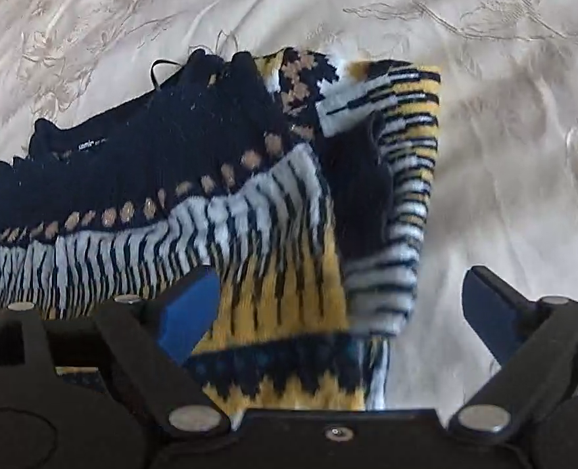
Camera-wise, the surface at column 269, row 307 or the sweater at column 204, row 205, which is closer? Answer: the surface at column 269, row 307
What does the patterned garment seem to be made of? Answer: Knitted yarn
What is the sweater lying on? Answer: The sweater is lying on a cream-colored fabric cover.
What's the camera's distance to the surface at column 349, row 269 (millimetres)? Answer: 201 millimeters
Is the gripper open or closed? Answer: The gripper is open, with its two fingers spread apart.
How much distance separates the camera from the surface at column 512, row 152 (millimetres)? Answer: 194 millimeters
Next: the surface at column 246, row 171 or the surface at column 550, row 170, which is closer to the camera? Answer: the surface at column 550, row 170
